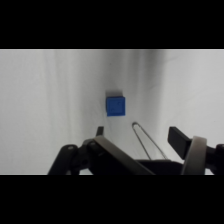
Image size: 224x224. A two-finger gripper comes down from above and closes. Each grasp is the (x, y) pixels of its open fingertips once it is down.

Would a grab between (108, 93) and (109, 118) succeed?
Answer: Yes

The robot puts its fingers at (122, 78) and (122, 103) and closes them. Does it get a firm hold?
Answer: No

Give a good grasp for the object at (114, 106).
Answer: [[103, 105], [127, 105]]

